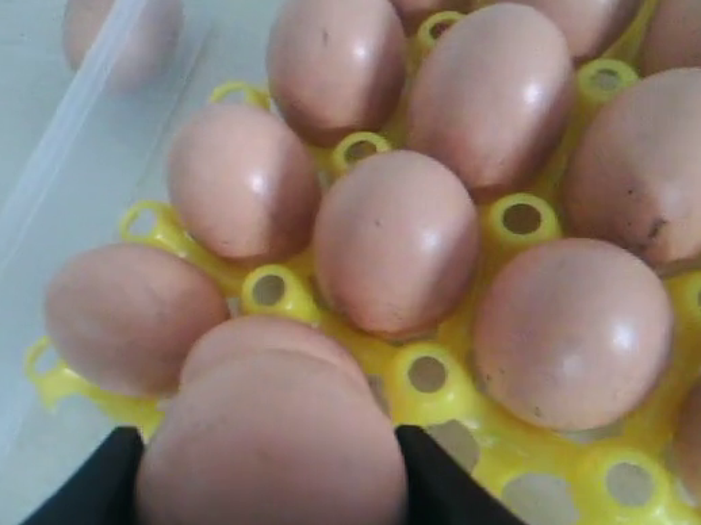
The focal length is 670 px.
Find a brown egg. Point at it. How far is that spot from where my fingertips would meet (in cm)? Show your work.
Where the fingertips would meet: pixel (268, 474), depth ≈ 12.0 cm
Brown egg: pixel (334, 50), depth ≈ 19.7 cm
Ahead = object depth − fingertip depth = 19.7 − 12.0 = 7.7 cm
Right of the fingertips ≈ 1.9 cm
Down from the fingertips ≈ -10.5 cm
Total distance = √(ahead² + right² + down²) = √(7.7² + 1.9² + (-10.5)²) = 13.2 cm
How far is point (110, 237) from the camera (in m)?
0.269
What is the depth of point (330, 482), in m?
0.091
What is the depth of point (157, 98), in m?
0.274
